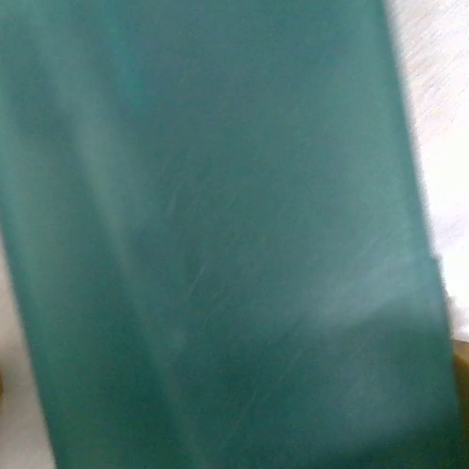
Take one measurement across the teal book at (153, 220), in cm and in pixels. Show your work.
True span ≈ 8.8 cm
Opposite edges: (6, 251), (415, 167)
Apparent span = sqrt((415 - 6)^2 + (251 - 167)^2) = 418 px
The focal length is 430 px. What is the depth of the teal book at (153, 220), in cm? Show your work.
Depth = focal length * true span / apparent span = 430 * 8.8 / 418 = 9.1 cm
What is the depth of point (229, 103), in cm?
8.6
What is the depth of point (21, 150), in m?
0.087
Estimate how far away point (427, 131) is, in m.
0.089
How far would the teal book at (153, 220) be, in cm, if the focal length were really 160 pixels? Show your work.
Depth = focal length * true span / apparent span = 160 * 8.8 / 418 = 3.4 cm
